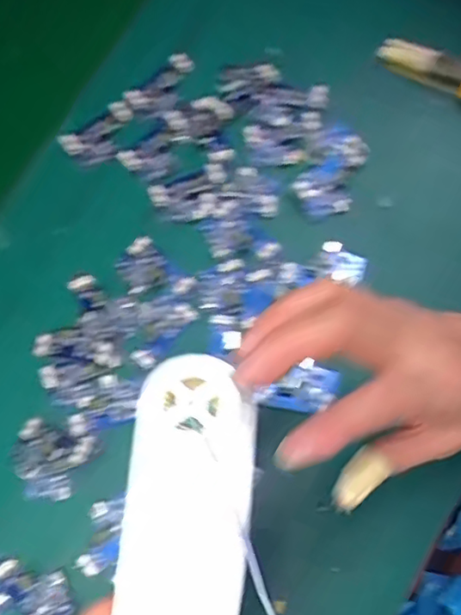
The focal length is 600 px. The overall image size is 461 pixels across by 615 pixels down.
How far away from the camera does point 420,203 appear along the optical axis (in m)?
0.471

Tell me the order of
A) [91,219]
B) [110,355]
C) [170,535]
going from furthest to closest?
[91,219] → [110,355] → [170,535]

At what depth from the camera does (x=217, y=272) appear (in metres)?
0.450

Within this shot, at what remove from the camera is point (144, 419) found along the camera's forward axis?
26.5 centimetres

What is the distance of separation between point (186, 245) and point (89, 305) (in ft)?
0.274

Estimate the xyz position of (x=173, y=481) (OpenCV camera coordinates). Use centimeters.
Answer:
(-2.5, 7.7, 25.5)

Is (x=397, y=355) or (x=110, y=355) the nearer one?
(x=397, y=355)

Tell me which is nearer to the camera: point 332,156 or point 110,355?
point 110,355

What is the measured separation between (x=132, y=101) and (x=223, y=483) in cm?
34.7

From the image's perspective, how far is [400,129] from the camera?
0.485m

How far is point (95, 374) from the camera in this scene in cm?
42.1

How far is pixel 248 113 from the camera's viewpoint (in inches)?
19.45

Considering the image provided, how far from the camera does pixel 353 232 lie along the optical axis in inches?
18.32

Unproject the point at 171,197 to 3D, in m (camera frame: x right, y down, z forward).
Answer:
(-0.044, -0.078, 0.471)

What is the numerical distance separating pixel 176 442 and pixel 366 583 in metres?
0.208

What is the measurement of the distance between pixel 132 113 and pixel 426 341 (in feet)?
1.072

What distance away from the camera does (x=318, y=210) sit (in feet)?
1.524

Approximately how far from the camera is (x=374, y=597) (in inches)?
14.96

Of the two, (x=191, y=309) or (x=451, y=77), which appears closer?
(x=191, y=309)

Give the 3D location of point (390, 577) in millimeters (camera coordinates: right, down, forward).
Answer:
(109, 184, 382)

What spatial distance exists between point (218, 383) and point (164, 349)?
15.5 cm

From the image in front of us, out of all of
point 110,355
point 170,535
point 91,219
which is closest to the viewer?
point 170,535

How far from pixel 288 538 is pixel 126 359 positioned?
0.550 ft
